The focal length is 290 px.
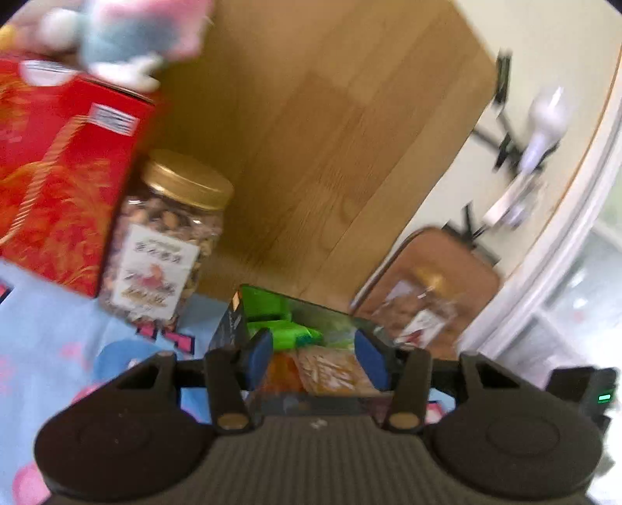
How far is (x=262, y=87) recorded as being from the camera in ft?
0.938

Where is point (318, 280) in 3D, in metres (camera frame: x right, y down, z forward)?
(0.001, 0.022, 0.466)

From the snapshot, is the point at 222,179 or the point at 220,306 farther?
the point at 220,306

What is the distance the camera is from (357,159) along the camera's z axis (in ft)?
1.212

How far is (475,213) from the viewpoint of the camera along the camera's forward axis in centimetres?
48.1

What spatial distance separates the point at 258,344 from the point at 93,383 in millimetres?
166

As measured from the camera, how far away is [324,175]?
0.371 metres

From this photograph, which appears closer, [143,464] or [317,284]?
[143,464]

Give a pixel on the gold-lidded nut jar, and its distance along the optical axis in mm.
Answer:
(163, 241), 213 mm

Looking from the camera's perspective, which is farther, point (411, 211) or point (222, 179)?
point (411, 211)

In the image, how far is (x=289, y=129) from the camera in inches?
12.75

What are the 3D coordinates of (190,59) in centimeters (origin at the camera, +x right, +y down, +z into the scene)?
(-14.4, -23.4, 24.0)

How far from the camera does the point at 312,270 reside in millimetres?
451

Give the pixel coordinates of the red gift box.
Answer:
(58, 187)

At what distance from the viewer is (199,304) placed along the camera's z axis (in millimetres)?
327

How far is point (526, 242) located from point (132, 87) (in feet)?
2.610

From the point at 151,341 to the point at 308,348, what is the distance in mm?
151

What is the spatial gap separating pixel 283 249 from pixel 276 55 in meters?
0.265

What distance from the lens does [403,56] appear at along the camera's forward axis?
0.296 m
